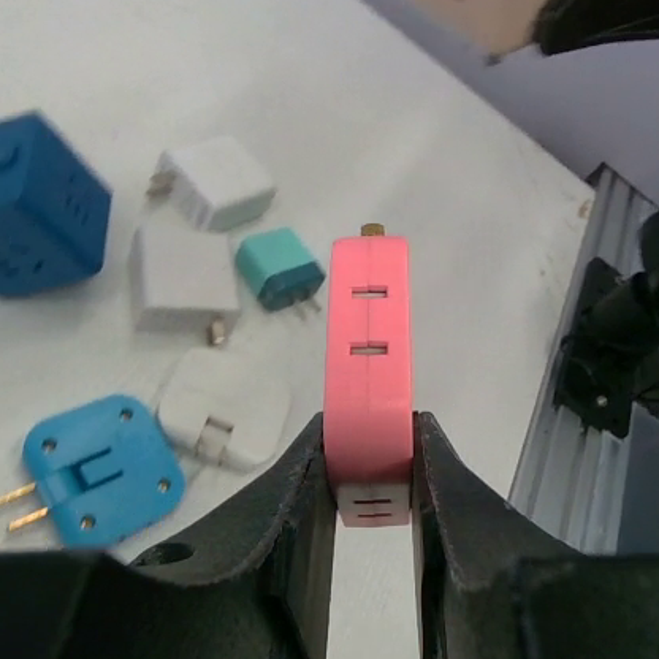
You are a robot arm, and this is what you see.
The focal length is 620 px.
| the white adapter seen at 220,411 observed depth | 326 millimeters |
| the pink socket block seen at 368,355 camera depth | 118 millimeters |
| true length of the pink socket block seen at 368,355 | 62 millimeters |
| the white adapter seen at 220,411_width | 65 millimeters |
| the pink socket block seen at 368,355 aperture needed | 16 millimeters |
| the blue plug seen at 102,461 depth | 282 millimeters |
